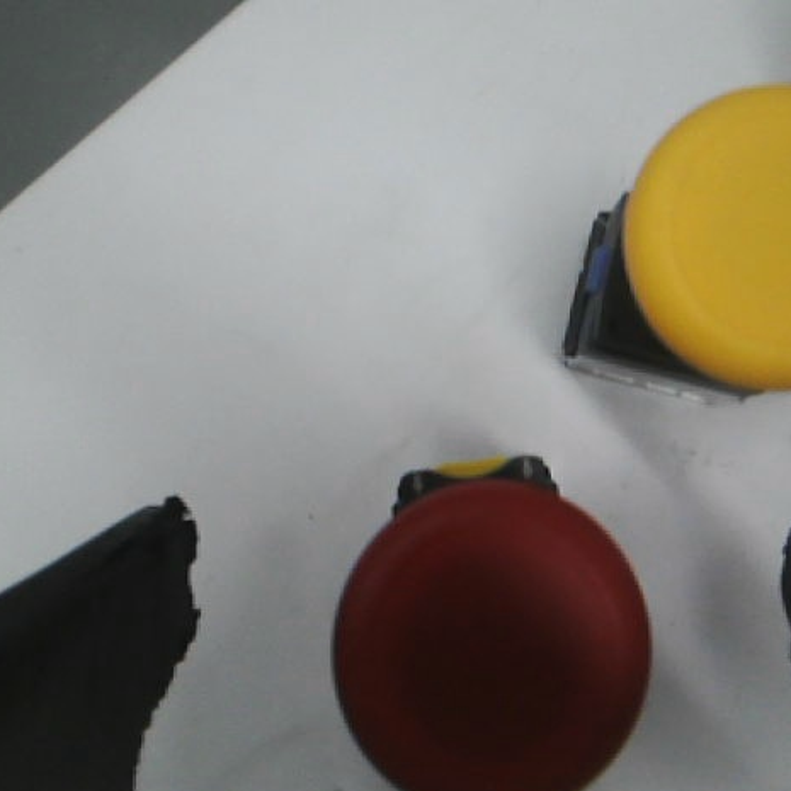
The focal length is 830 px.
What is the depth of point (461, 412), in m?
0.17
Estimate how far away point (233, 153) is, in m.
0.18
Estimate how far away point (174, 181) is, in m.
0.18
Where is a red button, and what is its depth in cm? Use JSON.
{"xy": [494, 642], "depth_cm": 9.7}
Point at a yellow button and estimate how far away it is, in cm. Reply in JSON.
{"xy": [778, 239], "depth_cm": 10.3}
